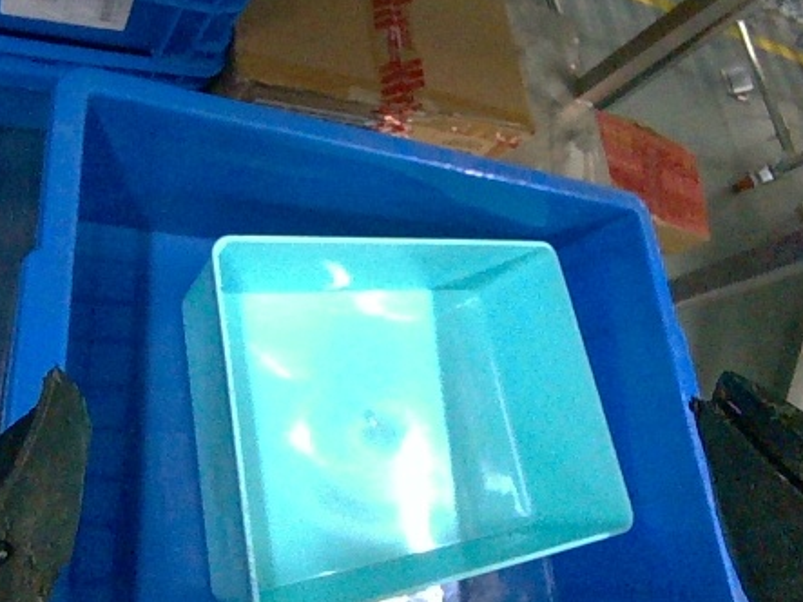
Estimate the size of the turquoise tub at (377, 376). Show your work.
True span ≈ 25.0 cm
Edges: (339, 237), (435, 585)
Apparent span = sqrt((435 - 339)^2 + (585 - 237)^2) = 361 px
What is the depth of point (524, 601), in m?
0.617
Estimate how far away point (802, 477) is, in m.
0.082
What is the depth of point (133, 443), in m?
0.521
